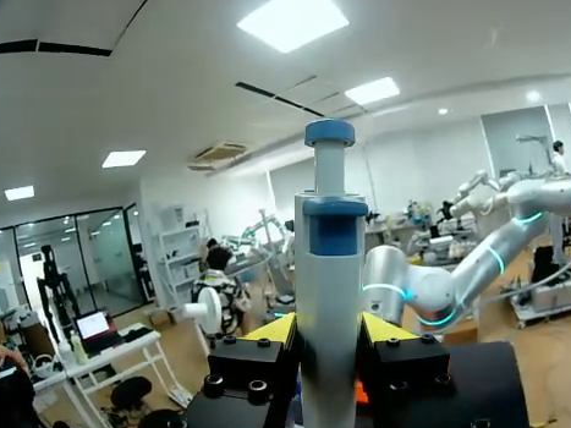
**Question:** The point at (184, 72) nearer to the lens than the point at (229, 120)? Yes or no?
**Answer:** yes

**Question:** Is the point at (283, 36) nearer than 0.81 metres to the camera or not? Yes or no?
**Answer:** no

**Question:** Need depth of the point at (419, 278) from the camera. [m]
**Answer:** 0.47 metres

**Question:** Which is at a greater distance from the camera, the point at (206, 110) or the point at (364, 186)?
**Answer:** the point at (364, 186)

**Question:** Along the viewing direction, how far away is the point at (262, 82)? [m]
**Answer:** 2.32 metres

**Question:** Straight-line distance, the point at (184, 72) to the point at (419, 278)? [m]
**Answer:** 2.20 metres

